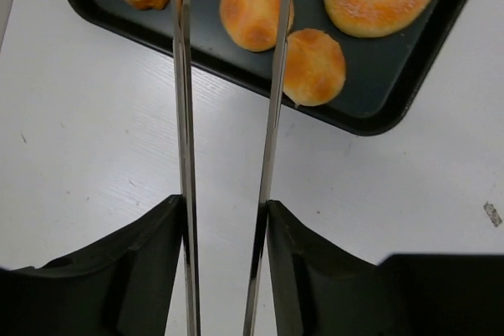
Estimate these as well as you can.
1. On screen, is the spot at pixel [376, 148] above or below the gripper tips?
above
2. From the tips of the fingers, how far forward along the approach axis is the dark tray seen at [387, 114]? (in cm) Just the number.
16.1
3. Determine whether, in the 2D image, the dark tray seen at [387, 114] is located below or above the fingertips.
above
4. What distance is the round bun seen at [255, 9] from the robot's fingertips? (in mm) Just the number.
196
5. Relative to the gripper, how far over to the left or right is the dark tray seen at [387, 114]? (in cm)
right 15.2
